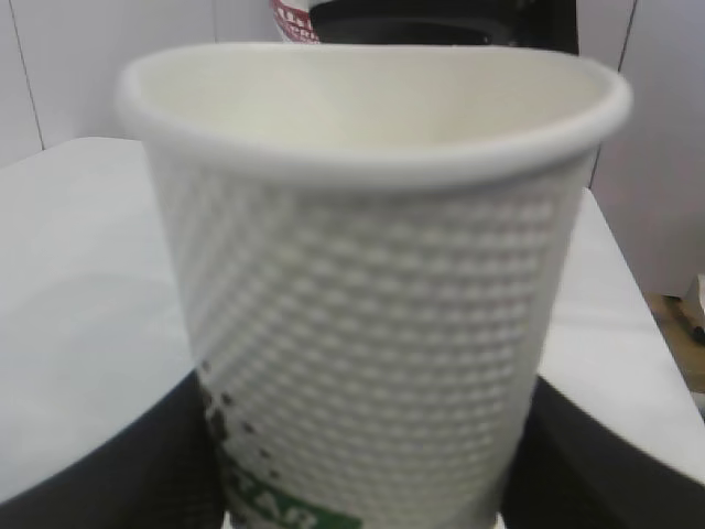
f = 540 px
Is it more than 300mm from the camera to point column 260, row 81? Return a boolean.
False
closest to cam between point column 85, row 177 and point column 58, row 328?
Point column 58, row 328.
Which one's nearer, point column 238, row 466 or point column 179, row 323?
Point column 238, row 466.
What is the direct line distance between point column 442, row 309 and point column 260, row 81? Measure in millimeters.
Roughly 76mm.
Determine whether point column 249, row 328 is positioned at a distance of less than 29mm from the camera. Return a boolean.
False
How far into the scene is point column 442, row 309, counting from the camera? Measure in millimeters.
Roughly 64mm.
